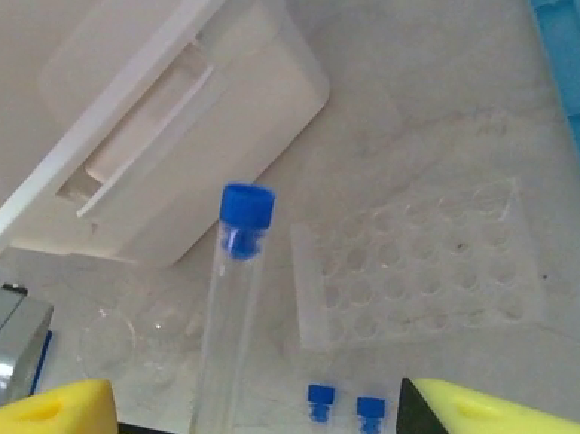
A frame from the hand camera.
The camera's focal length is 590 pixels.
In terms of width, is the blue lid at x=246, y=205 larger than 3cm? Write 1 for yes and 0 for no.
0
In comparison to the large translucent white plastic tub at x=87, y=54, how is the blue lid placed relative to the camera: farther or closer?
closer
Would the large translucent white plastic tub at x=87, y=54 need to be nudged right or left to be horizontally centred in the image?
right
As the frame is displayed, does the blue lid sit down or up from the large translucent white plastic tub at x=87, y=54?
down
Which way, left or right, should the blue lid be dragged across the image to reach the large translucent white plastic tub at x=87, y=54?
left
